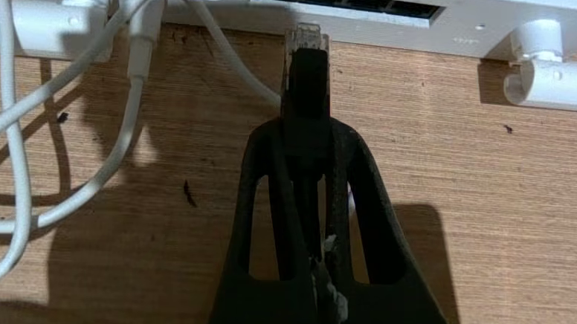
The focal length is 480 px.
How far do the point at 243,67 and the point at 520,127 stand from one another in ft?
0.299

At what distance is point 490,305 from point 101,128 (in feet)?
0.402

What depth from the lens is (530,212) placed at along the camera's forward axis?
15.2 cm

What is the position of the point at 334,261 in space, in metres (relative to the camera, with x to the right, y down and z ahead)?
(0.008, 0.018, 0.087)

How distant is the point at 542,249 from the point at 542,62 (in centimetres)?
5.6

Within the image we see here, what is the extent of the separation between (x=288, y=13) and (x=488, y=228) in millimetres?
88

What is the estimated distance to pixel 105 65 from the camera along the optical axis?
139 mm

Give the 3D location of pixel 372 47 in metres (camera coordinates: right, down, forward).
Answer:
(0.027, -0.037, 0.157)

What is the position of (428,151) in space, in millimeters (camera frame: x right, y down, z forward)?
(43, -3, 151)

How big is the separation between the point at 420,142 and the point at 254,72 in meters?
0.056

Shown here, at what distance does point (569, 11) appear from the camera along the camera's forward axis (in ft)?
0.441

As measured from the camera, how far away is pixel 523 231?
0.492ft

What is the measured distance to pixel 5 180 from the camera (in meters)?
0.125

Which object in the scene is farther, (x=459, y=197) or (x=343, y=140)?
(x=459, y=197)

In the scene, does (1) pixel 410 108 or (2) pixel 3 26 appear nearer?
(2) pixel 3 26

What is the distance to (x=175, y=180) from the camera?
134mm

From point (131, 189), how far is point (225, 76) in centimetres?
4.4

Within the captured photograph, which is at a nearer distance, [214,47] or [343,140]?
[343,140]

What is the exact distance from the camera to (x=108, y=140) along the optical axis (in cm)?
13.3

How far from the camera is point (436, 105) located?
0.156m

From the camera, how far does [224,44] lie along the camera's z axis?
0.138 meters
